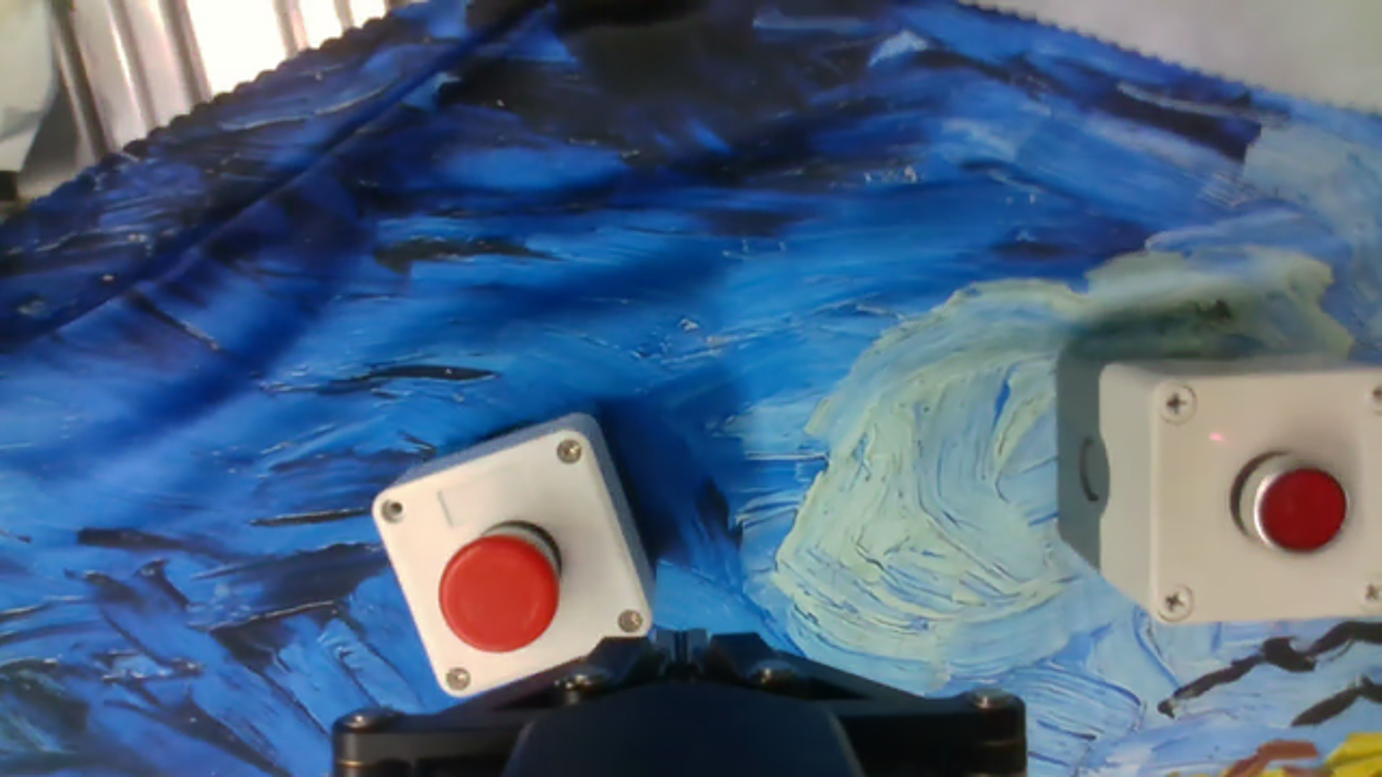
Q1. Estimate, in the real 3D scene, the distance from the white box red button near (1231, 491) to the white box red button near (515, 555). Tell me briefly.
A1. Around 21.0 centimetres.

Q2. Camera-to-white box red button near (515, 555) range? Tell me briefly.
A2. Around 28.0 centimetres.

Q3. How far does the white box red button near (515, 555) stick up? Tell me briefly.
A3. I'd say 9.3 centimetres.

